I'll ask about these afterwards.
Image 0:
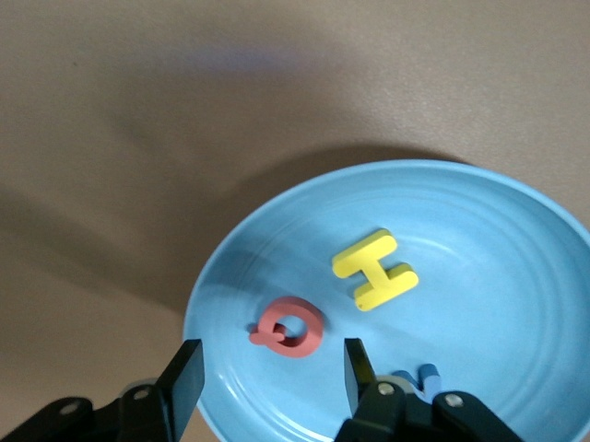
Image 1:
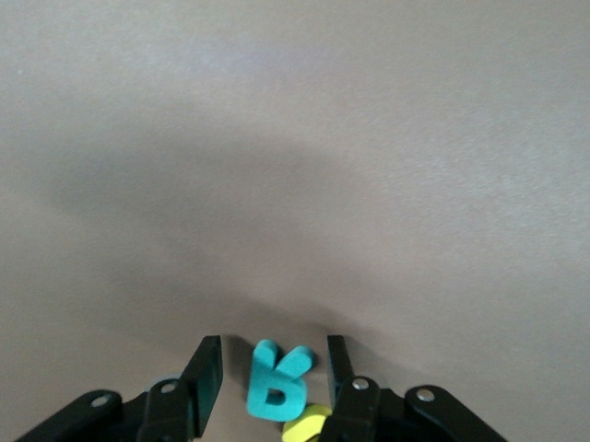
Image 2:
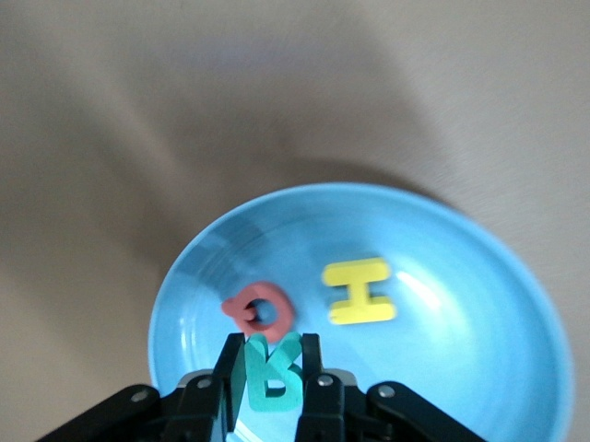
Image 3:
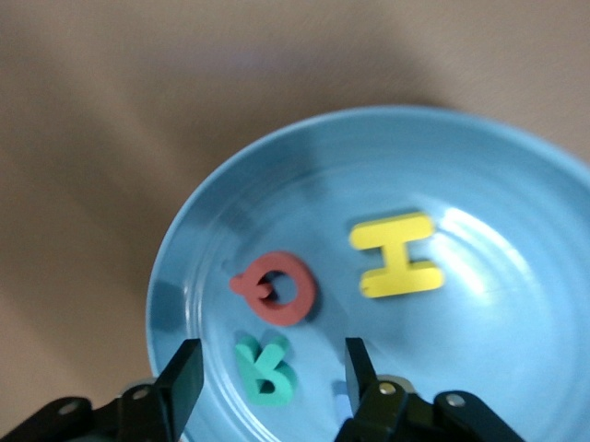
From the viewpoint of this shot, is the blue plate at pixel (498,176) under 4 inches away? nope
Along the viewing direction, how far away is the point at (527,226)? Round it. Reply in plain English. 5 inches from the camera.
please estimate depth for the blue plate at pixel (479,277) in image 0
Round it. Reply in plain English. 7 inches.
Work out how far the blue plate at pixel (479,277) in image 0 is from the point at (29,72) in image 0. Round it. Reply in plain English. Roughly 9 inches.
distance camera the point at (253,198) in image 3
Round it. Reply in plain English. Maybe 6 inches.
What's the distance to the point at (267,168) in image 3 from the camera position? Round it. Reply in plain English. Roughly 5 inches.
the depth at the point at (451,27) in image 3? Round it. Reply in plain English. Close to 5 inches.
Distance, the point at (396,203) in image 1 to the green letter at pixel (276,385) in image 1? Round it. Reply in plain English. Looks like 4 inches.
